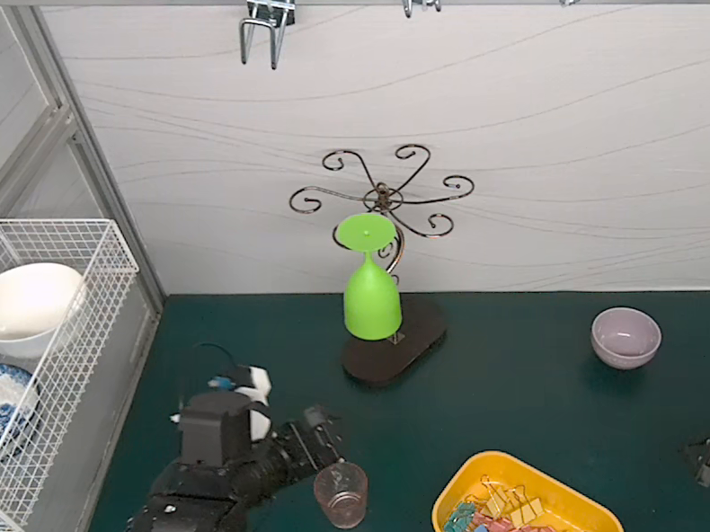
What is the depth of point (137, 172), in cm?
104.8
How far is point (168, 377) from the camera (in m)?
1.130
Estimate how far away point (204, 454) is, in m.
0.597
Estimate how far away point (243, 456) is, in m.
0.633
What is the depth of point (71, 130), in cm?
95.0
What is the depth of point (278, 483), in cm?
69.6
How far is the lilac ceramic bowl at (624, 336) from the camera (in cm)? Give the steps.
Opposite edges: (587, 336), (662, 336)
Real size ≈ 12.8 cm
Apparent size = 662 - 587 = 75 px
Focal length ≈ 660 px
Distance from the camera = focal length · real size / apparent size = 660 · 12.8 / 75 = 112.6 cm
